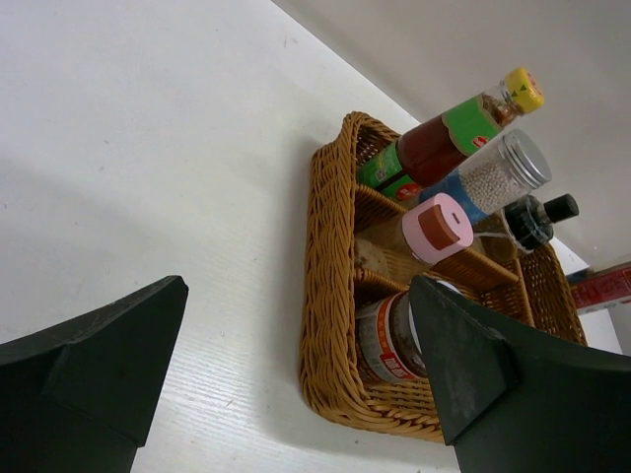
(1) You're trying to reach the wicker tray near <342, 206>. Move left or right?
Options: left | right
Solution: right
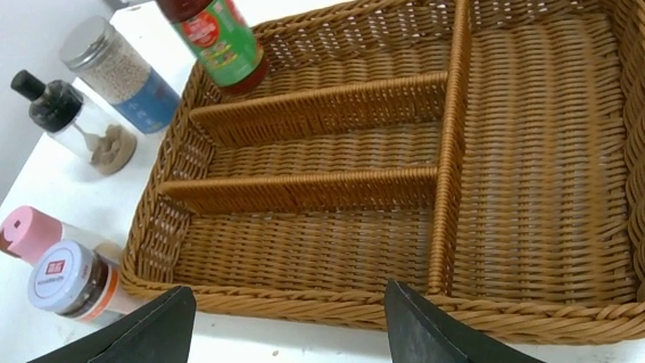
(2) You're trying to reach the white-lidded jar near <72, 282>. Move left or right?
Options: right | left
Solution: left
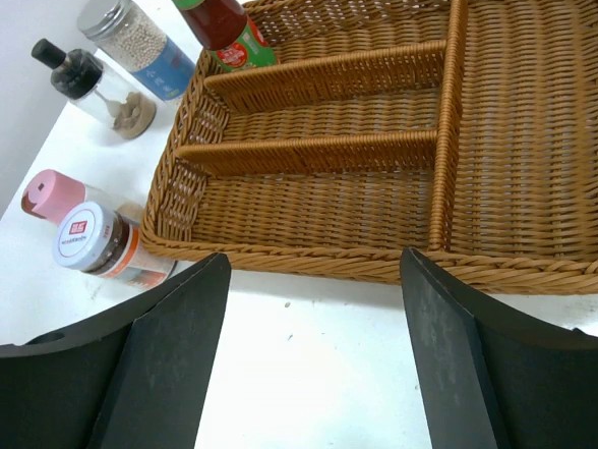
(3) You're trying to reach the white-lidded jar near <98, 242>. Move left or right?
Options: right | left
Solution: left
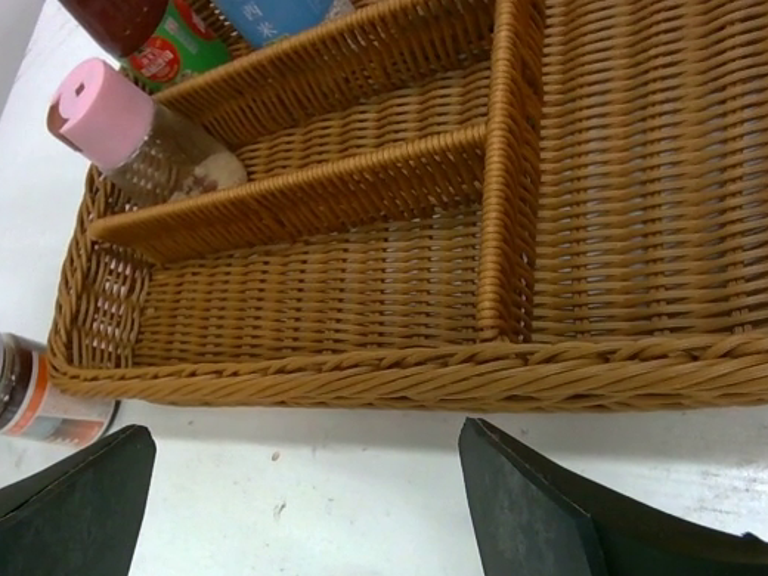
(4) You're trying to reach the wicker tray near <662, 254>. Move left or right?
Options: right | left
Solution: right
